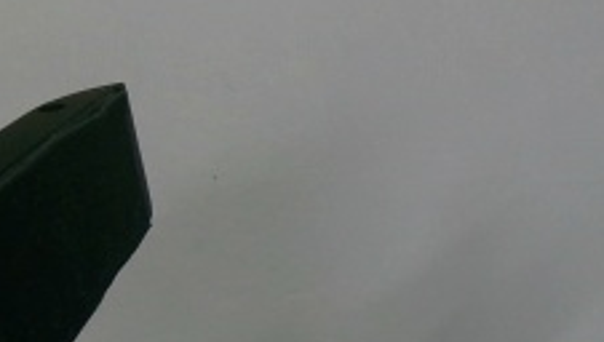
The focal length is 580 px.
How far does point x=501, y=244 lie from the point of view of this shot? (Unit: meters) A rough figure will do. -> 0.18 meters.
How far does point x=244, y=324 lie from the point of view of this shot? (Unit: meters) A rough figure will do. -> 0.18 meters.
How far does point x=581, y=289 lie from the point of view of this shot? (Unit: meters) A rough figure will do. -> 0.17 meters.
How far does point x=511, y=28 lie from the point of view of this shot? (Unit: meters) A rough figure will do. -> 0.24 meters.
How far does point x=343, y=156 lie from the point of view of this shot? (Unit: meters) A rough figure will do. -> 0.21 meters.
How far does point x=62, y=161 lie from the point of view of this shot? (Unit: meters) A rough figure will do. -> 0.08 meters.
